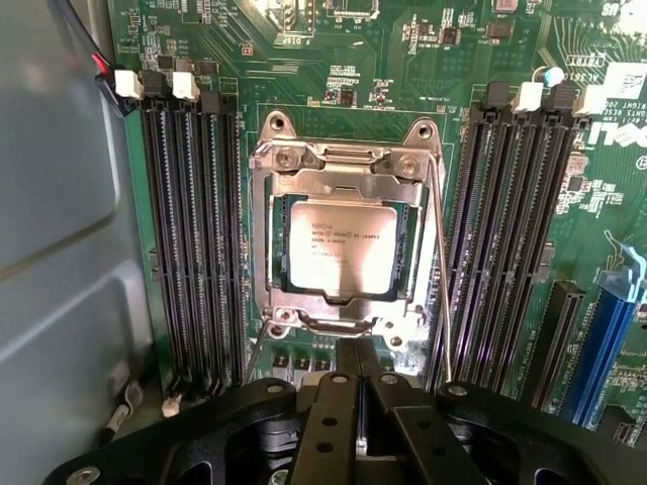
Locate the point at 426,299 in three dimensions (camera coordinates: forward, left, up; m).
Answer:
(0.174, -0.045, -0.023)

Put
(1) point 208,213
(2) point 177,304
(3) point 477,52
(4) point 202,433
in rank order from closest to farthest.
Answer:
(4) point 202,433
(3) point 477,52
(1) point 208,213
(2) point 177,304

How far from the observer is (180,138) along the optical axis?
0.510ft

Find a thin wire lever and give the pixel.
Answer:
(444, 274)

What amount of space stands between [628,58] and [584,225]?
0.200 feet

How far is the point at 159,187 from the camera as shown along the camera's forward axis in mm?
166

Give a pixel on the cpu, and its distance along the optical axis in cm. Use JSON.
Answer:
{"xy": [340, 246], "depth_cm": 16.2}

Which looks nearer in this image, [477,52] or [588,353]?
[477,52]

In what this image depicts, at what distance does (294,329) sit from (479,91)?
127 mm

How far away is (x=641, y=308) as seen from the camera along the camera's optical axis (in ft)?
0.56

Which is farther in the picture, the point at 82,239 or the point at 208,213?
the point at 208,213

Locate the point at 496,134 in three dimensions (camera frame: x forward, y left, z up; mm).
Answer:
(146, -64, 42)

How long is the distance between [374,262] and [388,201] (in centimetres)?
2.6

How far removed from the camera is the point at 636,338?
6.91 inches

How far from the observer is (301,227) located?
0.16 meters

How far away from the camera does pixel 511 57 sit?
139mm

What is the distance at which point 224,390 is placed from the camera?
0.657 ft

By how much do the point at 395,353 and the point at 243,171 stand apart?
0.357 ft

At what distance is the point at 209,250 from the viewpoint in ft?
0.58
